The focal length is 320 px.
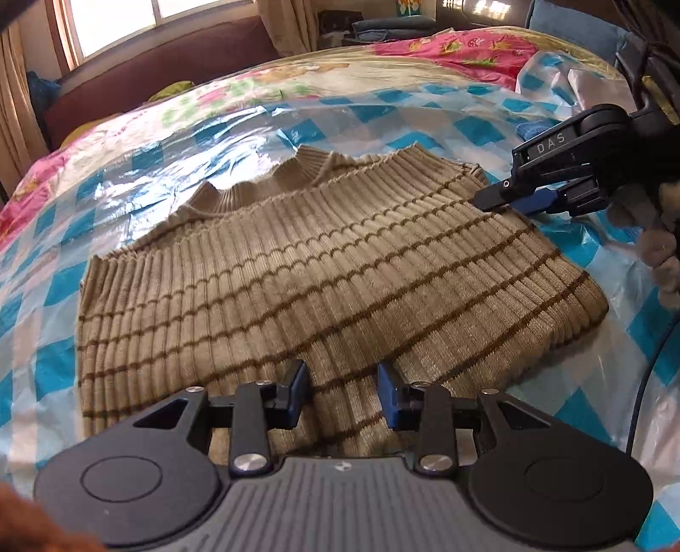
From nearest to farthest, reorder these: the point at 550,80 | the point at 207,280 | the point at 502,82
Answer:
the point at 207,280, the point at 550,80, the point at 502,82

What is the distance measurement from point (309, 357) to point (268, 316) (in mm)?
39

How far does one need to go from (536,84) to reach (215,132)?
2.312ft

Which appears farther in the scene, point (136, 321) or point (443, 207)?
point (443, 207)

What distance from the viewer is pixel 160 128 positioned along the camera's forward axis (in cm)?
54.7

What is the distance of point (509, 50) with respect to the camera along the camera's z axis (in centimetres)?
56.8

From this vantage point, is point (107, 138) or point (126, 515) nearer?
point (126, 515)

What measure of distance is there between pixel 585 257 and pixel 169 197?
1.433 feet

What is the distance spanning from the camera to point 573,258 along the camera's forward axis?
7.74 inches

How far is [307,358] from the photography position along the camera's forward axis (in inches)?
6.59

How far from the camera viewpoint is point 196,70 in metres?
1.415

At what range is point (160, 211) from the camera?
1.037 ft

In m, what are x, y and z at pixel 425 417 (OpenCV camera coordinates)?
(0.023, 0.034, 0.081)

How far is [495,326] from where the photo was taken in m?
0.167

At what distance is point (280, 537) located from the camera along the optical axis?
0.132ft

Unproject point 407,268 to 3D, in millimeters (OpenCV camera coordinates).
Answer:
(41, -17, 199)

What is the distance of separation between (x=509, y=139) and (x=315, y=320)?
0.377m
